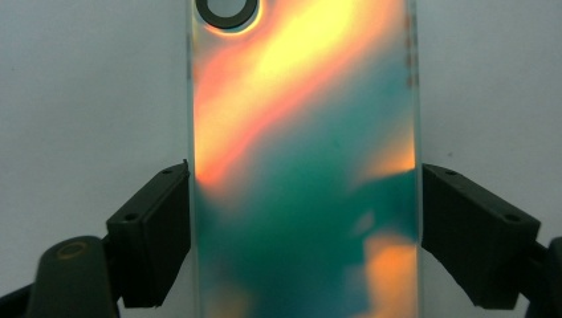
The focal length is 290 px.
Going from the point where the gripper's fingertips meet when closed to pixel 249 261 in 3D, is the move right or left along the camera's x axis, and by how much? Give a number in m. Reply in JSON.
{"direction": "left", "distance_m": 0.019}

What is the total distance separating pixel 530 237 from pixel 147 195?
0.285 feet

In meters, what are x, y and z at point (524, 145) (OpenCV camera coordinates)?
(0.093, -0.005, 0.109)

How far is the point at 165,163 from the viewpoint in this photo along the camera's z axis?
104mm

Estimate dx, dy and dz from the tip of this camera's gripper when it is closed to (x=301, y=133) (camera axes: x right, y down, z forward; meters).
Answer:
(-0.003, -0.015, -0.027)

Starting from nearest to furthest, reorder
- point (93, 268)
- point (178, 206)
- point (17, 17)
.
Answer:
point (93, 268) → point (178, 206) → point (17, 17)

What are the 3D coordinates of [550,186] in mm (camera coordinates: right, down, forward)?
(102, 10, 108)

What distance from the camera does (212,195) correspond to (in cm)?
8.6

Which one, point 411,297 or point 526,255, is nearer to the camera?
point 526,255

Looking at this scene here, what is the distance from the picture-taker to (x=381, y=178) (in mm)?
87

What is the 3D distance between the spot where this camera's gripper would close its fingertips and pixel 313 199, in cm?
2.7

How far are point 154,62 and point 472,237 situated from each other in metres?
0.114

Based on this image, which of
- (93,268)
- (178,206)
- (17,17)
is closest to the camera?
(93,268)

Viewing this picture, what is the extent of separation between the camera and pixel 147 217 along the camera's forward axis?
63 mm

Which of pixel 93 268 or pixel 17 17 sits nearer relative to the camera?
pixel 93 268

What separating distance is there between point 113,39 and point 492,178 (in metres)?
0.151

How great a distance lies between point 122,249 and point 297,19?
0.077 m

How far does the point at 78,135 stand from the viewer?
0.104 m

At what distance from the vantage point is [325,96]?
8.6 cm

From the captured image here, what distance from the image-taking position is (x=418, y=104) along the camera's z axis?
88 mm

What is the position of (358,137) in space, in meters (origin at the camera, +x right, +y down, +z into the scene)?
(0.023, -0.007, 0.086)

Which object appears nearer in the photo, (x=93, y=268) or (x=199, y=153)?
(x=93, y=268)

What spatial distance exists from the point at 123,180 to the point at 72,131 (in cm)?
2.6

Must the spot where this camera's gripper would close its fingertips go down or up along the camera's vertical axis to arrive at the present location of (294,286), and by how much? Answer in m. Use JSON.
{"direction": "down", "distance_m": 0.031}

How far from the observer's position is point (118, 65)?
4.14 inches

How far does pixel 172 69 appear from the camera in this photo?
106mm

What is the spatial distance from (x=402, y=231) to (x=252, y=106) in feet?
0.193
